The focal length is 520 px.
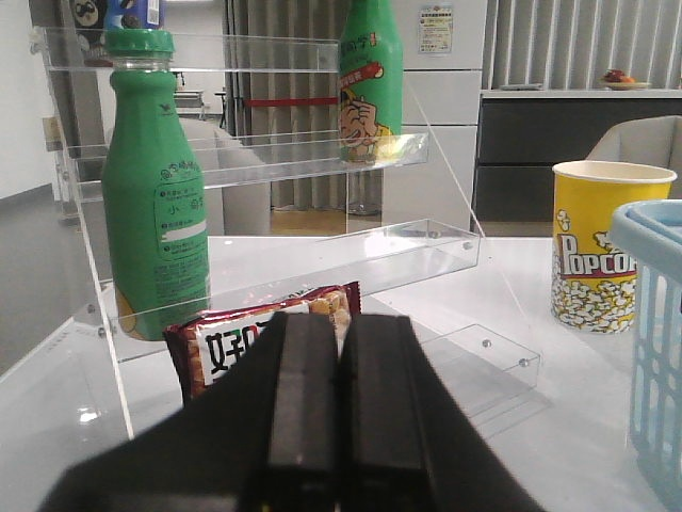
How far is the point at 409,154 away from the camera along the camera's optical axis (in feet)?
1.758

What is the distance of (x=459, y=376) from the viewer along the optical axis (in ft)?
1.670

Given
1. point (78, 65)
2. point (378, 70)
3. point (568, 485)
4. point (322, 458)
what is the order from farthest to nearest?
1. point (378, 70)
2. point (78, 65)
3. point (568, 485)
4. point (322, 458)

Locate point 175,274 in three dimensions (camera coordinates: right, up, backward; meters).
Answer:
(-0.113, -0.029, -0.357)

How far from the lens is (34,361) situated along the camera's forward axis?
1.758 feet

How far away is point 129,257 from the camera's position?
0.350 metres

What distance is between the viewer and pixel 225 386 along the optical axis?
84mm

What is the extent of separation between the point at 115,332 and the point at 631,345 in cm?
50.9

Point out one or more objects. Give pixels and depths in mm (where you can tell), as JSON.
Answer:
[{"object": "clear acrylic rack", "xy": [426, 256]}, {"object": "maroon snack packet", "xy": [232, 335], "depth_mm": 338}, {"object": "popcorn cup", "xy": [597, 245], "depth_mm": 557}, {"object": "tabletop", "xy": [554, 405], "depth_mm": 463}, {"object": "green bottle", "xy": [158, 192], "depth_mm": 338}]

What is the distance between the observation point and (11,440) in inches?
16.62

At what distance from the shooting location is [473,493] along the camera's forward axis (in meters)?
0.065

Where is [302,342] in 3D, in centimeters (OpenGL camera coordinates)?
(-0.8, -2.2, -10.2)

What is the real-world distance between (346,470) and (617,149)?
1.765 m

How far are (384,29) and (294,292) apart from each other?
269mm

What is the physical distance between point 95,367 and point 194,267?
23.6 centimetres

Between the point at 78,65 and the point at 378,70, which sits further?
the point at 378,70

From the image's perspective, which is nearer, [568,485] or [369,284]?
[568,485]

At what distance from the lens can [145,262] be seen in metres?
0.349
